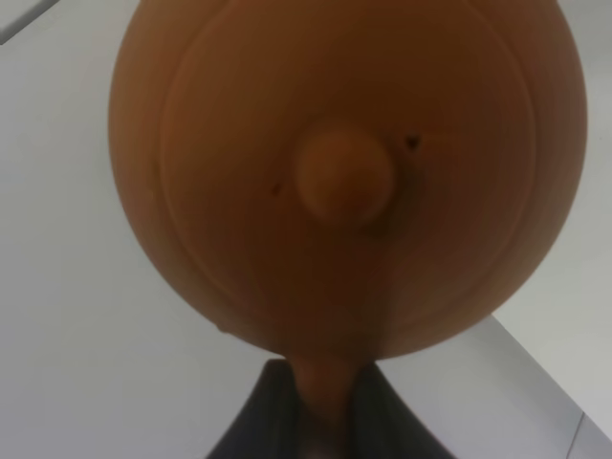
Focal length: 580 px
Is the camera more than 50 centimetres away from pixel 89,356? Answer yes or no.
No
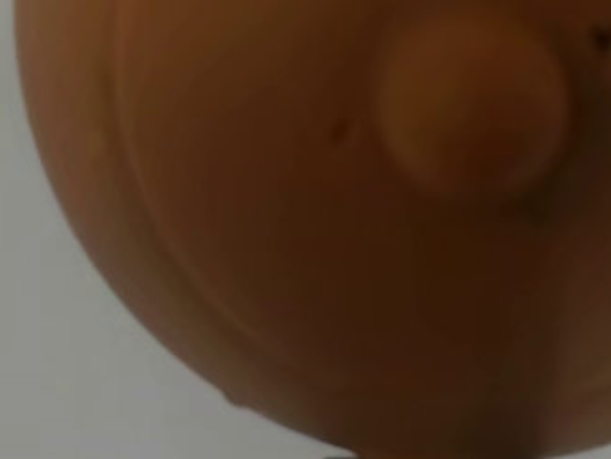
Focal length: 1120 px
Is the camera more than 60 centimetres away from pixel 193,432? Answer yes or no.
No
